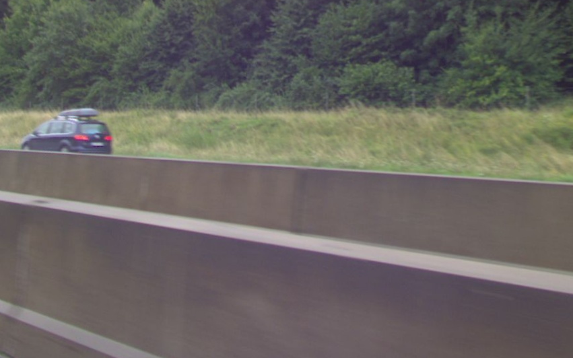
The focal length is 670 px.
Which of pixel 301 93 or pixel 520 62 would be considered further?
pixel 301 93

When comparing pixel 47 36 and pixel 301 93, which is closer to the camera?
pixel 301 93

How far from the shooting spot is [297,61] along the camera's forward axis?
170ft

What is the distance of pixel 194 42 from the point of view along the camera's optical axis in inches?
2327

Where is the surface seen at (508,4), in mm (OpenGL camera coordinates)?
(14183, 10908, -42758)

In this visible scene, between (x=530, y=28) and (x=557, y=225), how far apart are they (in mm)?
36669

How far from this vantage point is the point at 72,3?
2635 inches

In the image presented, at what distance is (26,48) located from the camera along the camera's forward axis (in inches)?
2929

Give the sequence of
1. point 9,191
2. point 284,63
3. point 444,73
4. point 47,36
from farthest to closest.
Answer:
point 47,36
point 284,63
point 444,73
point 9,191

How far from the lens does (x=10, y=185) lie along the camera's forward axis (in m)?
9.79

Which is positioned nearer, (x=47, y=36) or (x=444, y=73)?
(x=444, y=73)

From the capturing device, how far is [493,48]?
129ft

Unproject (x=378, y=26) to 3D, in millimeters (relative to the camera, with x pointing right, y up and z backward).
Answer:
(6368, 10274, -46148)

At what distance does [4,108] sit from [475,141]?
197 ft

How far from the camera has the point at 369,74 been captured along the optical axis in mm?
42158

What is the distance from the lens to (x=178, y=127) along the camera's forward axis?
4045 cm

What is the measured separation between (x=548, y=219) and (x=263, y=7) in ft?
174

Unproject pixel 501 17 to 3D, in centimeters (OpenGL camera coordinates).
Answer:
(1477, 1080, -4590)

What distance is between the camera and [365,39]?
46041 millimetres

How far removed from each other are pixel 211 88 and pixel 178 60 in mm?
6401

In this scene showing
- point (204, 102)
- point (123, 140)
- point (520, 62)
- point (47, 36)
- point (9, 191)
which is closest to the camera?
point (9, 191)

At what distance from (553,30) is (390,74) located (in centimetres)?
1000

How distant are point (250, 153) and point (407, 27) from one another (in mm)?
18900
